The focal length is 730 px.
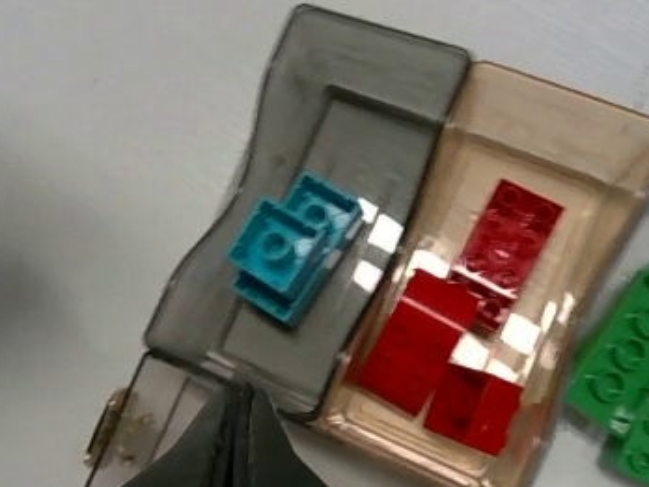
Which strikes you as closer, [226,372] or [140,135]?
[226,372]

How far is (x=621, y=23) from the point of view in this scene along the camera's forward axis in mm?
371

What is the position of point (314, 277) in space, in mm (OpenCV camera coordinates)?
(-5, 16, 329)

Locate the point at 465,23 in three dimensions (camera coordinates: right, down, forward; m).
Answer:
(0.069, -0.107, 0.379)

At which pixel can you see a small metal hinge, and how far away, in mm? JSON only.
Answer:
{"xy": [110, 424], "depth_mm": 306}

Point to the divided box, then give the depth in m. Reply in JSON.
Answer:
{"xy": [370, 47], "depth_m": 0.325}

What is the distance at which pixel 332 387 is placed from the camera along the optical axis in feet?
0.907

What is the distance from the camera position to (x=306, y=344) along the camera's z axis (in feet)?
1.141

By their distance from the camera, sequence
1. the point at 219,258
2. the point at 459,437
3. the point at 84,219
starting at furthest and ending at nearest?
the point at 84,219 → the point at 219,258 → the point at 459,437

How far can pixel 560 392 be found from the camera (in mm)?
281

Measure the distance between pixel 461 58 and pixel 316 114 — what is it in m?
0.091

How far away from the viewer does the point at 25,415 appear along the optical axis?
1.164ft

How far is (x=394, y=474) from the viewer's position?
0.331 metres

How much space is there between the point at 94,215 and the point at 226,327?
0.093m

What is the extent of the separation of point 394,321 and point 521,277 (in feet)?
0.197

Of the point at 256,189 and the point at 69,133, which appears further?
the point at 69,133

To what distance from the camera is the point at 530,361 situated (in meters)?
0.337

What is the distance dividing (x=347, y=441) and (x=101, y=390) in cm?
14.3

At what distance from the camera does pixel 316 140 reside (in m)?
0.371
